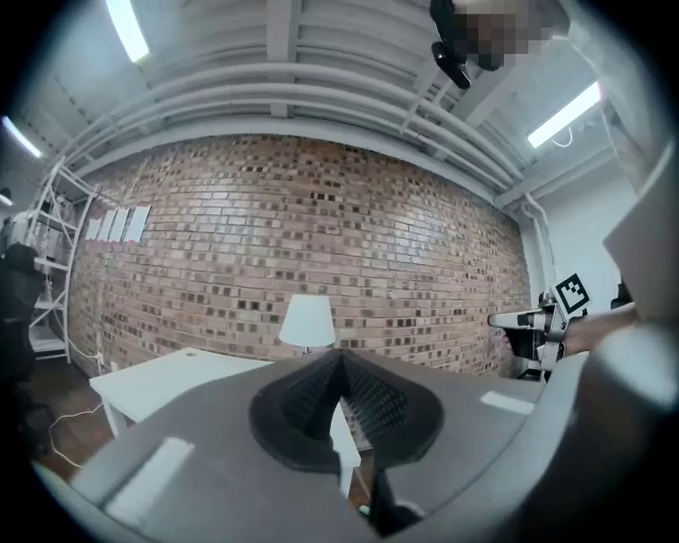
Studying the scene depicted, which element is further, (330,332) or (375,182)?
(375,182)

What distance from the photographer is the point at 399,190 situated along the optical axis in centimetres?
117.6

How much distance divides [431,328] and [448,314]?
0.661 ft

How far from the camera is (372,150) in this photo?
1219 mm

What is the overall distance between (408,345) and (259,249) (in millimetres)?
1108

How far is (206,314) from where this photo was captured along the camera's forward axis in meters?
0.733

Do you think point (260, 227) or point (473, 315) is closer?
point (260, 227)

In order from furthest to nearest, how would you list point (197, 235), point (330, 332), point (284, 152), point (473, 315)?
point (473, 315)
point (284, 152)
point (197, 235)
point (330, 332)

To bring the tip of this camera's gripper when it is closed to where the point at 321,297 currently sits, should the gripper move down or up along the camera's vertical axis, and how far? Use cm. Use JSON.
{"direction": "down", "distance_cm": 4.7}

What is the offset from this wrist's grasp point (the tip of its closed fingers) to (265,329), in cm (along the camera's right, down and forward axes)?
(-40.3, 26.6, 68.5)

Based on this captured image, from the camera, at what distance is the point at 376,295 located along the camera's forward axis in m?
0.962

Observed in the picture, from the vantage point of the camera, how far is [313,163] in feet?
3.470

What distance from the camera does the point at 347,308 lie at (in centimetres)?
91.0

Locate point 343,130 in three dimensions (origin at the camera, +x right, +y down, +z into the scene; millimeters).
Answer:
(41, -1294, 1201)

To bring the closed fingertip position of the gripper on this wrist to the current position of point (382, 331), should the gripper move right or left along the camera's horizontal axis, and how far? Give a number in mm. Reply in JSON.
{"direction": "right", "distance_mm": 260}

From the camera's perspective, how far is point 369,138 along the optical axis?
1246 mm

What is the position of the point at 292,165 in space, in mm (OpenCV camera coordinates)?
(-338, -764, 1019)

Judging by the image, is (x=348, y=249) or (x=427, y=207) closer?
(x=348, y=249)

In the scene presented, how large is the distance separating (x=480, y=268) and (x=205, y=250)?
86.72 inches

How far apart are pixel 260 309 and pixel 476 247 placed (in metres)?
1.902

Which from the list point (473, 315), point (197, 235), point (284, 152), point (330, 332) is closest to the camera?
point (330, 332)

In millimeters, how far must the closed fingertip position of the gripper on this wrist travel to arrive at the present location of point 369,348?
901

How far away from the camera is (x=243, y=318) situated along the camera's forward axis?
0.779m

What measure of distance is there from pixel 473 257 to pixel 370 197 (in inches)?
44.30

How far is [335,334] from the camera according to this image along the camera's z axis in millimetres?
868

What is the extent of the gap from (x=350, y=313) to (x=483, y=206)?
2.070 meters

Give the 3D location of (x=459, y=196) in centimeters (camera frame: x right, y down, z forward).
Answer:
(129.2, -79.1, 137.7)
